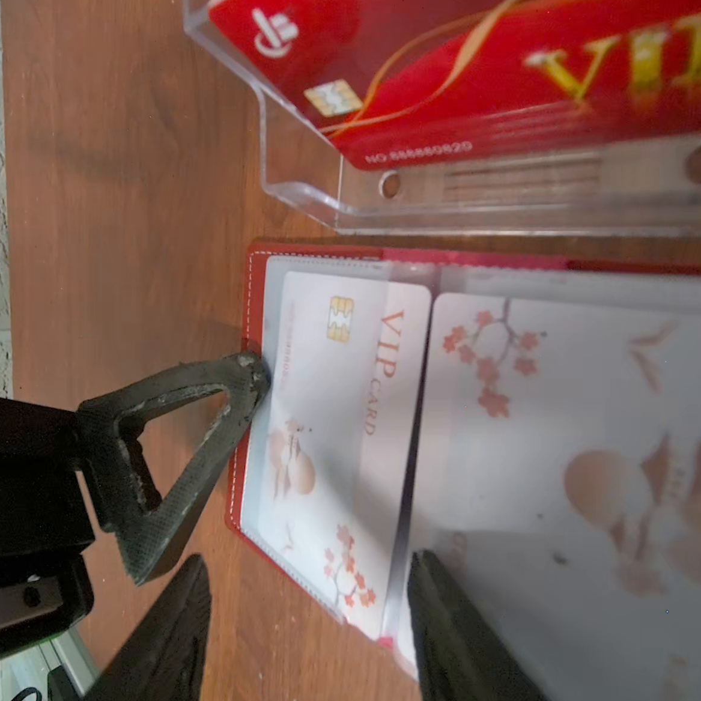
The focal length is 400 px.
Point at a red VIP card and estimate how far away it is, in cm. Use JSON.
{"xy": [443, 77], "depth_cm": 7.3}
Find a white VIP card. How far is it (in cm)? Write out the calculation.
Pixel: (354, 325)
Edges: (310, 590), (355, 279)
Span in pixels = √((355 - 310)² + (590 - 279)²) = 314 px
Actual span ≈ 9.2 cm
Distance from the camera = focal length × actual span / span in pixels = 400 × 9.2 / 314 = 11.7 cm
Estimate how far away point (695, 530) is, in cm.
6.2
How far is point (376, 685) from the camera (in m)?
0.13
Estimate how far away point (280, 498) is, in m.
0.14
